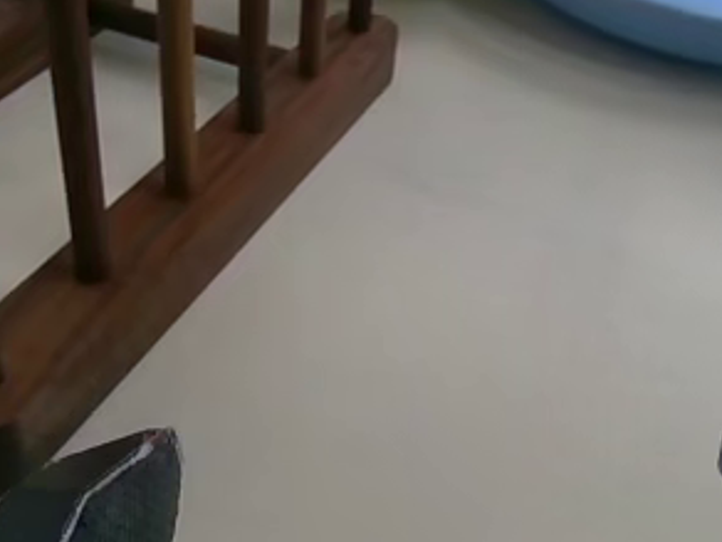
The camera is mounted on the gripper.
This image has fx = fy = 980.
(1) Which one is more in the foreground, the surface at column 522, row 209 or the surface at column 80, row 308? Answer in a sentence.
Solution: The surface at column 80, row 308 is closer.
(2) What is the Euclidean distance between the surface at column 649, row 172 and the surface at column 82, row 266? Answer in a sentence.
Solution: I'd say 18.0 centimetres.
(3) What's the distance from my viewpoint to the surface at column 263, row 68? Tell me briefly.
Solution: Somewhere near 26.0 centimetres.
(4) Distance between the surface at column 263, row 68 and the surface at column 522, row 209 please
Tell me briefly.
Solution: Straight line: 8.3 centimetres.
